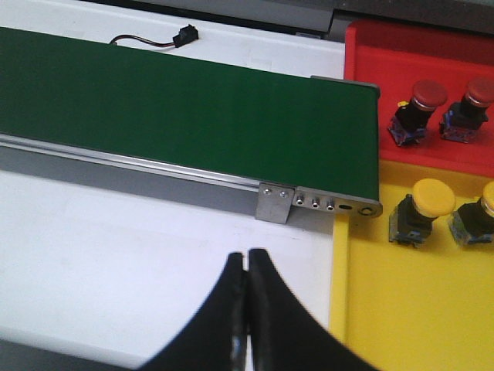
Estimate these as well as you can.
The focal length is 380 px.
Q1. In photo terms, if a rope tied to the red button @ <429, 93> is pulled leftwards, does the red button @ <429, 93> move away from the centre or toward the centre?
A. toward the centre B. away from the centre
A1. A

Q2. To move the yellow tray @ <412, 308> farther from the middle of the picture, which way would it have to go, left or right?
A. right B. left
A2. A

Q3. Counting pixel rows from the top of the image, which of the red button @ <429, 93> or the yellow button @ <434, 200> has the higher row index?
A. the red button B. the yellow button
A3. B

Q4. Is the yellow button @ <434, 200> lost if only the right half of the frame is kept?
A. yes B. no
A4. B

Q5. Which half of a non-mirrored copy of this photo contains the red button @ <429, 93>, right or left?
A. left B. right
A5. B

